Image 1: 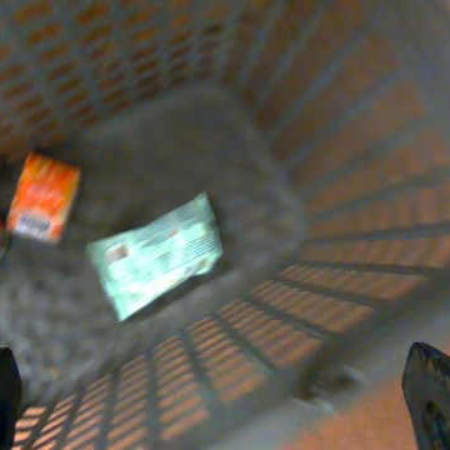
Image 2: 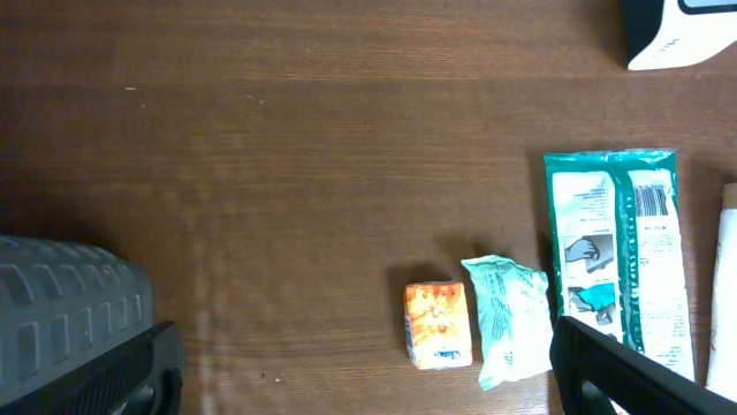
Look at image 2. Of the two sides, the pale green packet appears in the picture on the right.
